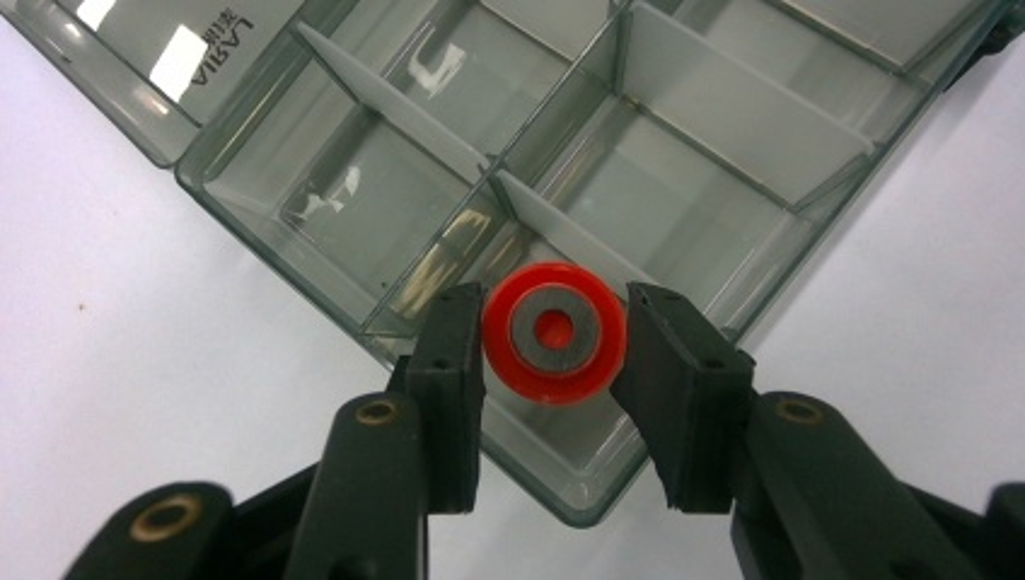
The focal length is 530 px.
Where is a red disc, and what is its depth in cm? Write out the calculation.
Pixel: (557, 387)
Edges: (554, 264), (554, 402)
Size in the image = 402 - 264 = 138 px
True size ~ 2.5 cm
Distance from the camera = focal length * true size / size in the image = 530 * 2.5 / 138 = 9.6 cm
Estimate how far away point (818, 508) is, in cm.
5.1
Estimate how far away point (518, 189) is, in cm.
11.5
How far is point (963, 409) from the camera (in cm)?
13.6
